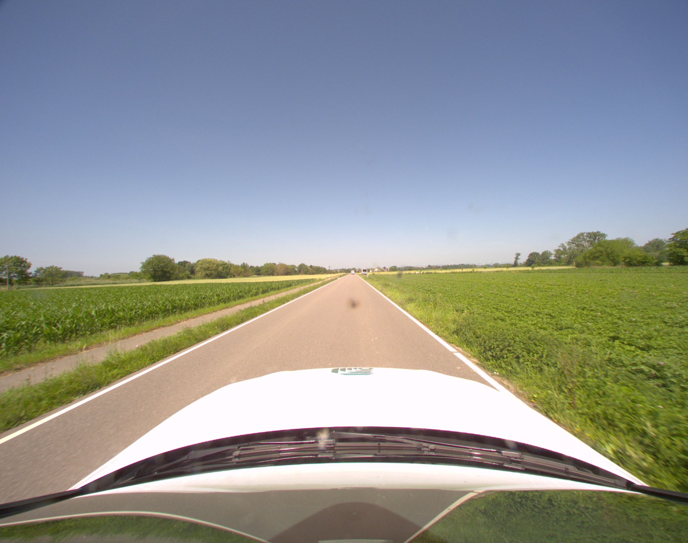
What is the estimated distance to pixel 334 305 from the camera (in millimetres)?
11889

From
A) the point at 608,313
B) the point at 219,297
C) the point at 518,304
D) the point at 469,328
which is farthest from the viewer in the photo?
the point at 219,297

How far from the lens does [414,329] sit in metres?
6.67

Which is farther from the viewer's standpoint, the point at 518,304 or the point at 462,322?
the point at 518,304

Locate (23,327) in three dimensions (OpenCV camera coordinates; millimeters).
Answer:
(-9731, 1692, 7694)

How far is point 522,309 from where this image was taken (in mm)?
9271

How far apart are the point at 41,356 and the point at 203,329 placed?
386cm

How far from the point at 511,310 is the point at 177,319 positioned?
1405 centimetres

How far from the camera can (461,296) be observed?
15896 mm

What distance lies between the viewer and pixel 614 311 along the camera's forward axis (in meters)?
9.19

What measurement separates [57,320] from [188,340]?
6334 millimetres

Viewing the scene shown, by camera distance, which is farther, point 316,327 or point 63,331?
point 63,331

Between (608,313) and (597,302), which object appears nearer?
(608,313)

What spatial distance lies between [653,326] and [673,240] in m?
103

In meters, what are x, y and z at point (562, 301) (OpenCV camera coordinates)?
(10.09, 1.47, 12.14)

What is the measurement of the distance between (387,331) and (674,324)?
26.2 feet

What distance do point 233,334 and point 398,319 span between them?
15.8 ft

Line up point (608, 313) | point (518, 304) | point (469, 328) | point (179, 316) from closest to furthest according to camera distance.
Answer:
point (469, 328) → point (608, 313) → point (518, 304) → point (179, 316)

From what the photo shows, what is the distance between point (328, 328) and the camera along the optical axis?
6871mm

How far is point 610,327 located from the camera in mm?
6693

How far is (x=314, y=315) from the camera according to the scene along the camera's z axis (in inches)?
362

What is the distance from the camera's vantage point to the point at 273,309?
39.7 ft

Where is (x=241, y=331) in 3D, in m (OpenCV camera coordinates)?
(-3.07, 1.74, 7.36)
